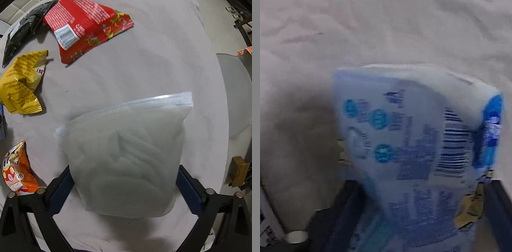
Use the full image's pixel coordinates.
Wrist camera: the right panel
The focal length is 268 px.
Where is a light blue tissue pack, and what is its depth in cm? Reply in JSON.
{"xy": [415, 150], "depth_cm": 9.3}
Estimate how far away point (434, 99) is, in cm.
8.8
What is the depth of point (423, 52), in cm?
11.6
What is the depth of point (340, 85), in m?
0.10
